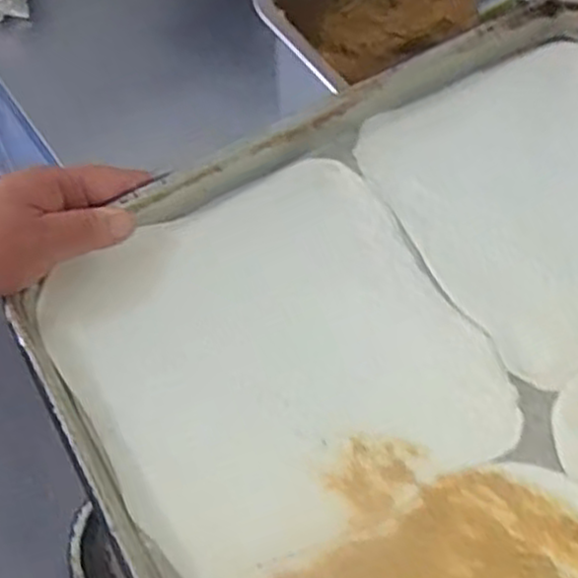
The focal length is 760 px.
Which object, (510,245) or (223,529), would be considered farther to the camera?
(510,245)

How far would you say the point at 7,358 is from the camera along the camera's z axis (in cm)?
135.6

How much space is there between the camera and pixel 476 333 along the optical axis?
40.0cm

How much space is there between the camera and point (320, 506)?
1.167 feet

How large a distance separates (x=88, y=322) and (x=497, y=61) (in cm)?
29.5

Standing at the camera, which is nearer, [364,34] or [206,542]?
[206,542]

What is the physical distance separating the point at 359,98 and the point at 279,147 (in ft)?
0.178

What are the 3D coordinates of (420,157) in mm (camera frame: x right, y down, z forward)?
(73, -75, 448)

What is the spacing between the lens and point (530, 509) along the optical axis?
1.176 ft

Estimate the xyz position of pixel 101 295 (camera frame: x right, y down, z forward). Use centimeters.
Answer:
(-10.2, 0.4, 40.5)

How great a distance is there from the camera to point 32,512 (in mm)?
1314

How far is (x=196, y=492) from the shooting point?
0.356m

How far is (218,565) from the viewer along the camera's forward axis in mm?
339

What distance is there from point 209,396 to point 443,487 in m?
0.118

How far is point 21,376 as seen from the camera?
4.459 ft

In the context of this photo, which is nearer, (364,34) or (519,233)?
(519,233)

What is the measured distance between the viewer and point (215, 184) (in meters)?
0.427

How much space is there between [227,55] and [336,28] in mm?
141

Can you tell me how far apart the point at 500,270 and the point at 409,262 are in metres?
0.047

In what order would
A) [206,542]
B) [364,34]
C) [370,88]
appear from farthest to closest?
[364,34] > [370,88] > [206,542]

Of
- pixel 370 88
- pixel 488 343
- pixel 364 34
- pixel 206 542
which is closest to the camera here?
pixel 206 542

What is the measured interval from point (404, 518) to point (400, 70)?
25.1 centimetres

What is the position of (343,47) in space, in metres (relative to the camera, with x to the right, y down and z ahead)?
(0.046, -0.213, 0.689)
